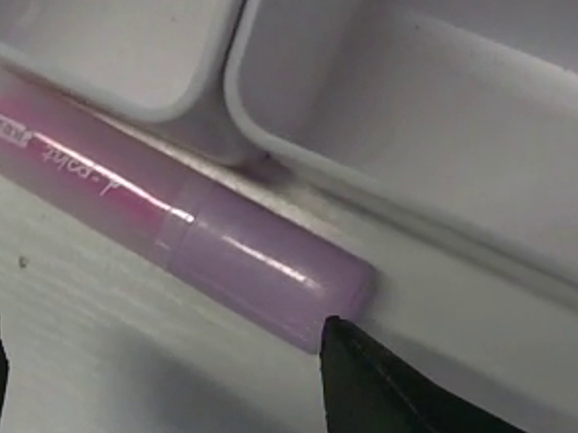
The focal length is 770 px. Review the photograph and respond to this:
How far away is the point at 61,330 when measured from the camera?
18.7 centimetres

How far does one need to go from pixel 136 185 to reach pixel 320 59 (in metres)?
0.049

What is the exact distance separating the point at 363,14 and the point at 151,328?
0.292 ft

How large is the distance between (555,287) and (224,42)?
99mm

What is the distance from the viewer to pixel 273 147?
0.115 m

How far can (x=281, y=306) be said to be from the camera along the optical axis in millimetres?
169

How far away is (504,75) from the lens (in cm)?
17.8

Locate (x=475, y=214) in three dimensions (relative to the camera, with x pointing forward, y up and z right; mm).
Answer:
(178, 0, 41)

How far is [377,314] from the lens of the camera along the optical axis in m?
0.179

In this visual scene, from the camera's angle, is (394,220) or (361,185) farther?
(394,220)

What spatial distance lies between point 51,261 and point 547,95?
0.402ft

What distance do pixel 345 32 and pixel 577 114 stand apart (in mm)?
53

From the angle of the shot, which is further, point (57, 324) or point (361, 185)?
point (57, 324)

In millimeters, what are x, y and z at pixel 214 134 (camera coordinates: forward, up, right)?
(132, 14, -13)

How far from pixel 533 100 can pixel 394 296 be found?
5.3cm

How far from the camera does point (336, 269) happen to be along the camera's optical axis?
0.167 m

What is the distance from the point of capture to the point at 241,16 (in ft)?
0.359

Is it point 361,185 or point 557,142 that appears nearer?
point 361,185

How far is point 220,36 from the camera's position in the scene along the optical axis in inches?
4.29

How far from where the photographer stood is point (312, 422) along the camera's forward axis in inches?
7.06

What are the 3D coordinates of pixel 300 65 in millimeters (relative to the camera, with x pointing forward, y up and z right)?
(148, 28, 2)
